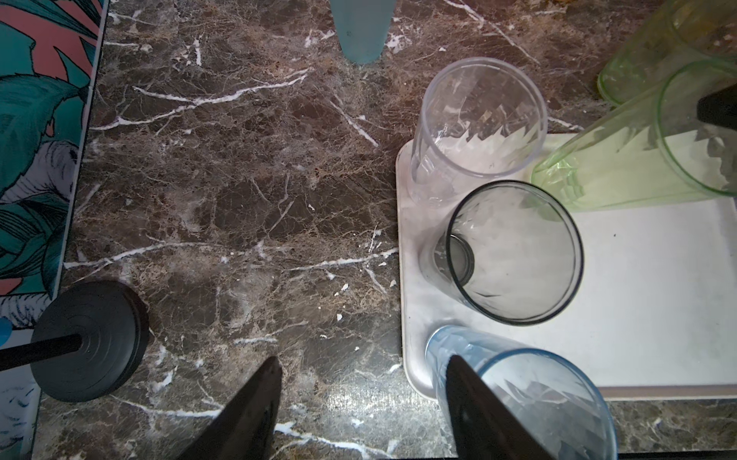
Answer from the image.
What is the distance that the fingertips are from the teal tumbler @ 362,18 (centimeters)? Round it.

32 centimeters

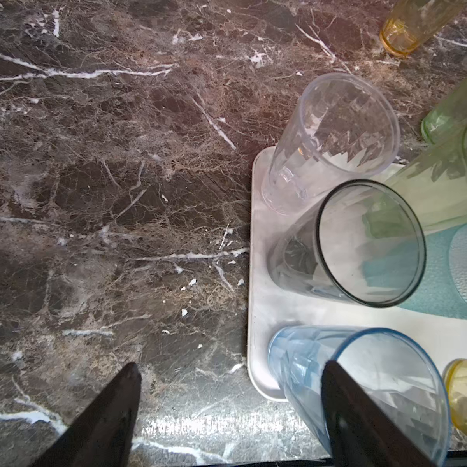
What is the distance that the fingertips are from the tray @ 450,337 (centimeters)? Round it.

37 centimeters

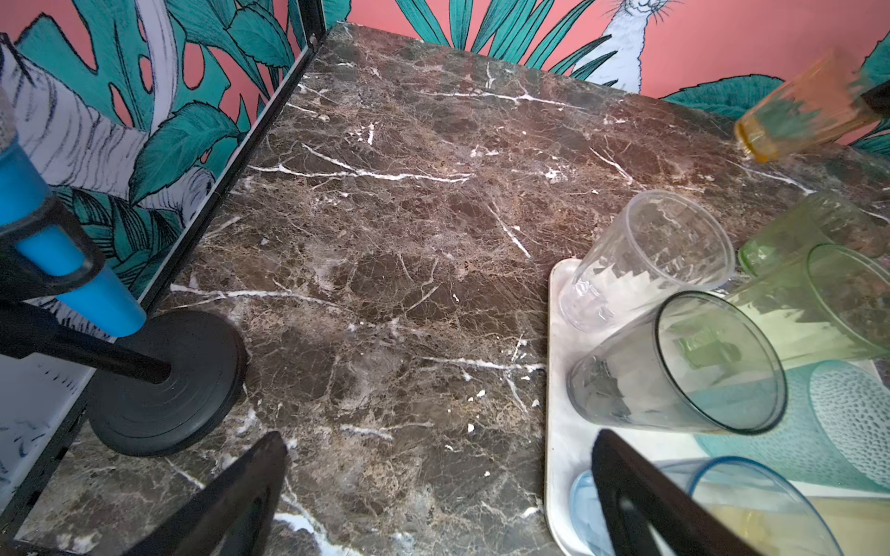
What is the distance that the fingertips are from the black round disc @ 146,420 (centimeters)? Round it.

28 centimeters

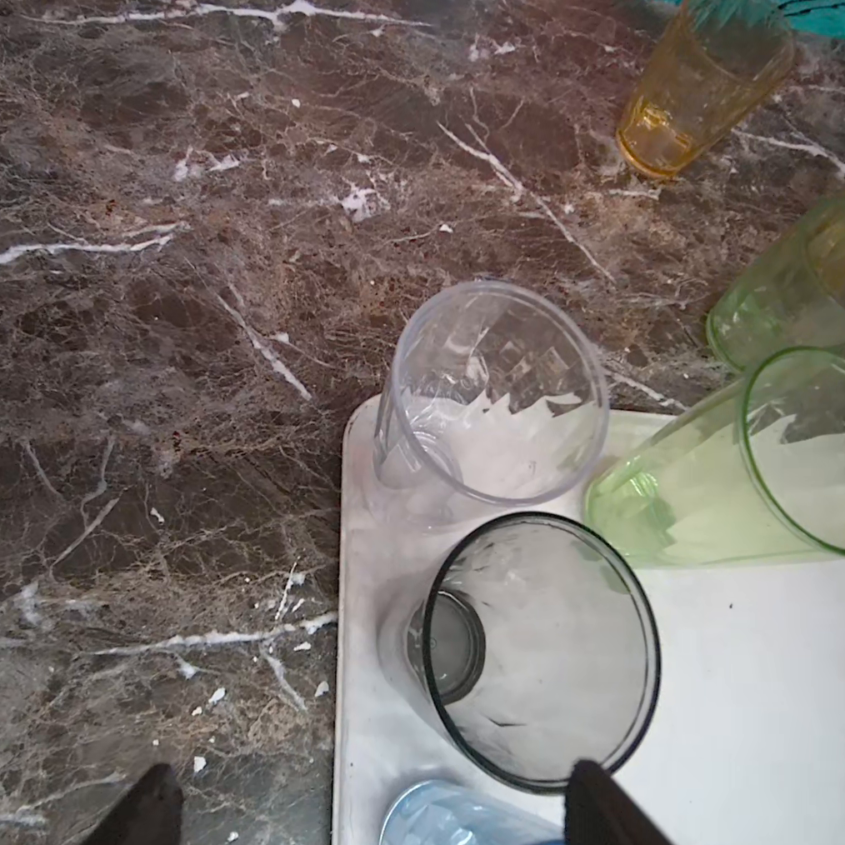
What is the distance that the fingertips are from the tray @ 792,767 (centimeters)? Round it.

37 centimeters

